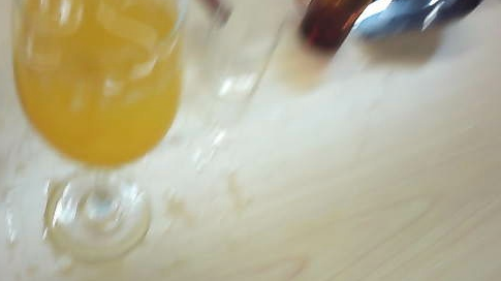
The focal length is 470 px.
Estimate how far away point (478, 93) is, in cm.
52.9
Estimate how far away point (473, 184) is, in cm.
46.6
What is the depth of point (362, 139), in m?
0.456
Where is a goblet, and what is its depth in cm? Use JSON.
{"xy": [96, 81], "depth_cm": 18.6}
